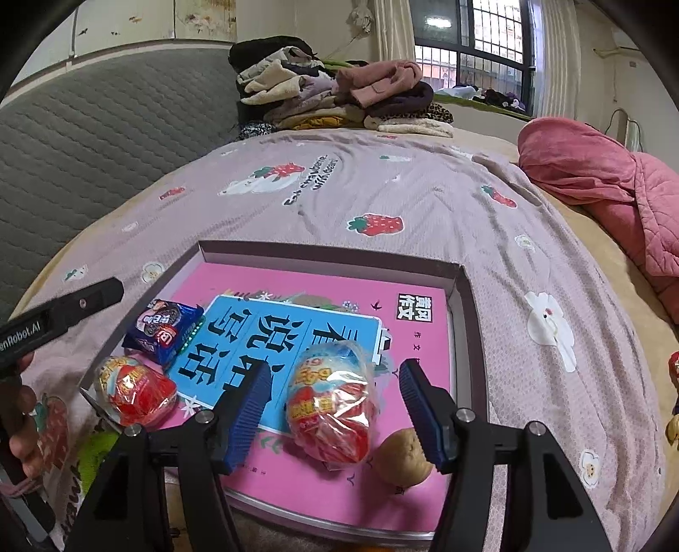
Depth reading at the potato at column 401, row 459? Answer in a sentence.
Answer: From the lens, the potato at column 401, row 459 is about 0.110 m away.
Which one is closer to the lens, the spot at column 470, row 423 or the spot at column 395, row 257, in this image? Answer in a sentence.
Answer: Comparing the spot at column 470, row 423 and the spot at column 395, row 257, the smaller distance from the camera belongs to the spot at column 470, row 423.
How far does the spot at column 412, row 188 lie from the point of view of this shot? Answer in a sentence.
Answer: From the lens, the spot at column 412, row 188 is about 0.414 m away.
How much farther away does the spot at column 542, row 270 sit than the spot at column 416, row 482? Answer in a sentence.
Answer: Measured from the camera, the spot at column 542, row 270 sits behind the spot at column 416, row 482 by 0.146 m.
depth of the spot at column 322, row 415
Answer in a sentence.
Answer: Seen from the camera, the spot at column 322, row 415 lies at a depth of 0.114 m.
Give the depth of the spot at column 347, row 191 relative to the camera. Answer in a sentence.
Answer: The spot at column 347, row 191 appears at a camera distance of 0.412 m.
